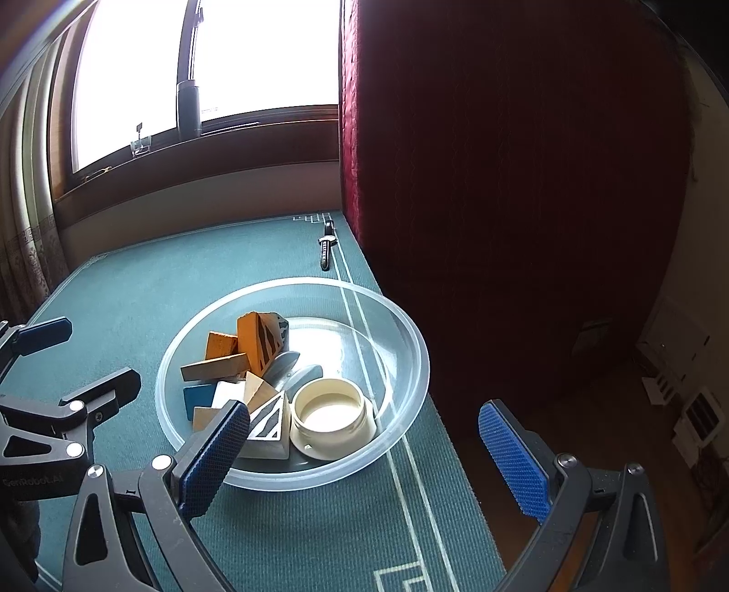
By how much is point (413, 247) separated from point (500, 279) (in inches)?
9.23

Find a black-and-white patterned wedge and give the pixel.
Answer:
(269,423)

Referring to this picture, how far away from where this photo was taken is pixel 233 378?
19.9cm

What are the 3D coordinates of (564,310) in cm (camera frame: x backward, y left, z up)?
(-70.0, -60.4, 2.8)

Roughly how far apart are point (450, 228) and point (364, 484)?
46.4 cm

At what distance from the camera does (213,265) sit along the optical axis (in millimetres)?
421

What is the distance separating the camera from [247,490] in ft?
0.50

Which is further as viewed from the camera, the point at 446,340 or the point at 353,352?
the point at 446,340

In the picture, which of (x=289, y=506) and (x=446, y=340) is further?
(x=446, y=340)

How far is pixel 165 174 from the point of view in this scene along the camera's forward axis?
1.732ft

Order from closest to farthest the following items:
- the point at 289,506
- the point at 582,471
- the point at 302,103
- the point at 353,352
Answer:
the point at 582,471, the point at 289,506, the point at 353,352, the point at 302,103

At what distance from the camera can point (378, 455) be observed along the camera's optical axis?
0.15 metres

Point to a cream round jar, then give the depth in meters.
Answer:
(330,417), 0.191 meters

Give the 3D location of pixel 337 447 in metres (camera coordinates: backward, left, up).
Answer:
(-0.172, 0.019, -0.084)

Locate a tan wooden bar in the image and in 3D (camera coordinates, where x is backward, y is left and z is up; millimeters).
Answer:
(213, 366), at (-197, 121, -37)

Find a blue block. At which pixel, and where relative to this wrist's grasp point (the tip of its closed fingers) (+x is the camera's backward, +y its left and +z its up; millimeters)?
(197, 396), offset (-61, 136, -25)

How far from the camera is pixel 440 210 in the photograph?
1.552ft

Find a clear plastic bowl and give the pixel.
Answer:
(410,337)

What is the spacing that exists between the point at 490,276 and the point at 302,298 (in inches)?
17.32

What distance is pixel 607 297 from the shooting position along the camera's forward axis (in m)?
0.73

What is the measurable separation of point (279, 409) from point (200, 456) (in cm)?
10.8

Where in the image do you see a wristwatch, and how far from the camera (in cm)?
(326, 251), 42.3 cm

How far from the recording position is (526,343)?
28.65 inches
